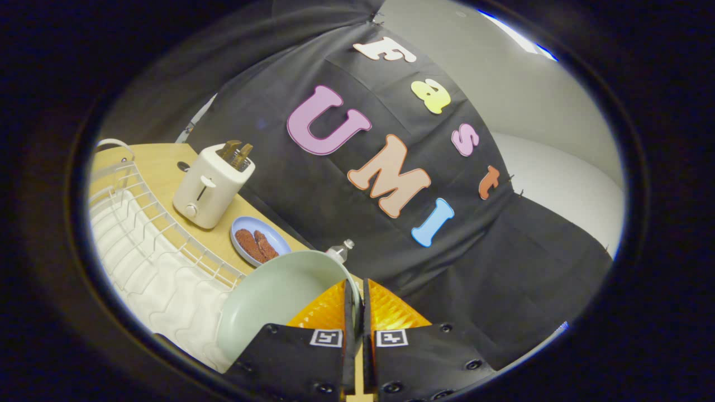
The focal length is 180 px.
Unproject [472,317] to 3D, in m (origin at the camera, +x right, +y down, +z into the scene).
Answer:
(0.731, 0.817, 0.806)

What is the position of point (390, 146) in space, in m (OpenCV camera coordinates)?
(0.135, -0.325, 0.783)

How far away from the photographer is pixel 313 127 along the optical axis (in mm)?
665

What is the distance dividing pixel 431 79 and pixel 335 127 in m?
0.722

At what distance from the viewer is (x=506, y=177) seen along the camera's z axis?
1187 mm

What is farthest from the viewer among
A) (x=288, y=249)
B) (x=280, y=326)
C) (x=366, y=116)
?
(x=366, y=116)

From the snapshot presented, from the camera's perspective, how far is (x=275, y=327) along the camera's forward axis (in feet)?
0.200

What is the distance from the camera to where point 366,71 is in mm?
646

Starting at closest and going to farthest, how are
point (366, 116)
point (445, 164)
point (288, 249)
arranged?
point (288, 249) → point (366, 116) → point (445, 164)

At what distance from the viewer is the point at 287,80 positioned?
556 millimetres

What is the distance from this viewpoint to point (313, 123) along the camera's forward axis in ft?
2.164

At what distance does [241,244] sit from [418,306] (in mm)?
1175

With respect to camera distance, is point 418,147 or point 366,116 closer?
point 366,116

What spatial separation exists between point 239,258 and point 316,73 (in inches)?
34.08

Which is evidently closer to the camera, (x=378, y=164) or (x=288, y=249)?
(x=288, y=249)

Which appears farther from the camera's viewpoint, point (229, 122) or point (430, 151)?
point (430, 151)

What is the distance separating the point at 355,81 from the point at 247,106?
0.503 m

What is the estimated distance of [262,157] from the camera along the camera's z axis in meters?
0.638

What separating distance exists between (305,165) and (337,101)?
1.168 feet

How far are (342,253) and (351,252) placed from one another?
367 millimetres

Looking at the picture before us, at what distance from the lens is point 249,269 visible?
353 millimetres

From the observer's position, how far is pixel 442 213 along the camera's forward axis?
983 millimetres

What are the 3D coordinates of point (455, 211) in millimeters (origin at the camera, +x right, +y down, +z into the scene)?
(585, 26, 1023)
